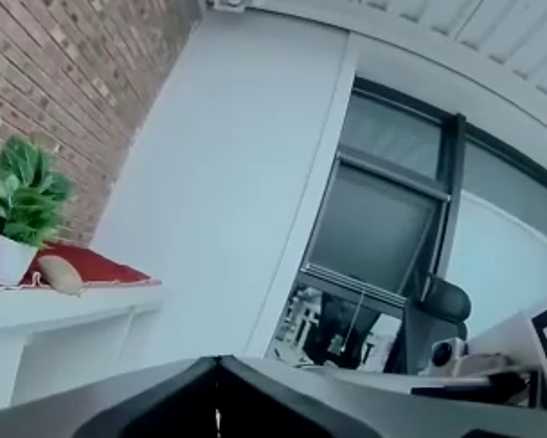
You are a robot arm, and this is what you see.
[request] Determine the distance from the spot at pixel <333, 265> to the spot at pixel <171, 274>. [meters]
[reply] 1.021 meters
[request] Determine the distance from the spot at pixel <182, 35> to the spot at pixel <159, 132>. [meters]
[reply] 0.732 meters
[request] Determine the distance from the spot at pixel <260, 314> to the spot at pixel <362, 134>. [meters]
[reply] 1.527 meters
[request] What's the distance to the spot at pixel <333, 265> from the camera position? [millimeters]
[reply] 1780 millimeters
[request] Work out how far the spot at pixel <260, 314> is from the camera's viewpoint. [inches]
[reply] 52.0 inches
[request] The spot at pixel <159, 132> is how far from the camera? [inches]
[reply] 58.6 inches
